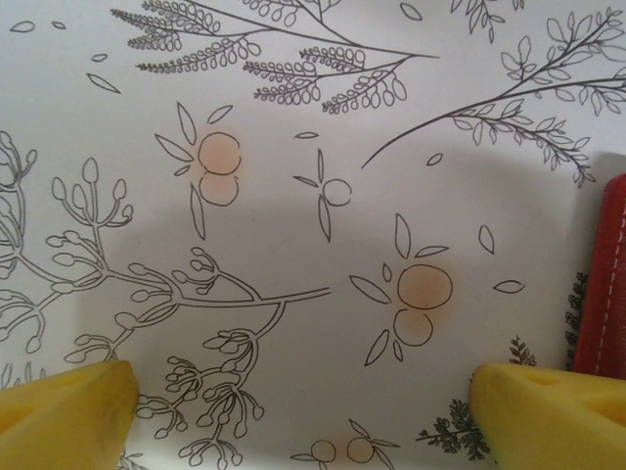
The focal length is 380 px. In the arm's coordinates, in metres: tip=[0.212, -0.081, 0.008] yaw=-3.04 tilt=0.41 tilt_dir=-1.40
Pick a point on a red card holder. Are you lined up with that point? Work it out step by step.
Red card holder: at (601, 348)
Where the gripper would land: (323, 375)
Gap right in the picture ≈ 0.061 m
Gap up in the picture ≈ 0.010 m
Picture right, in the arm's axes = (cos(yaw), sin(yaw)) = (cos(-3.04), sin(-3.04)) = (-0.995, -0.101)
Picture up, in the arm's axes = (-sin(yaw), cos(yaw)) = (0.101, -0.995)
Move = gap right · picture right + gap up · picture up = 0.061 · (-0.995, -0.101) + 0.010 · (0.101, -0.995) = (-0.060, -0.016) m
Target = tip + move = (0.212, -0.081) + (-0.060, -0.016) = (0.152, -0.097) m
Length of the move = √((-0.060)² + (-0.016)²) = 0.062 m
Lined up (within 0.02 m)? 0.062 ≥ 0.02, so no
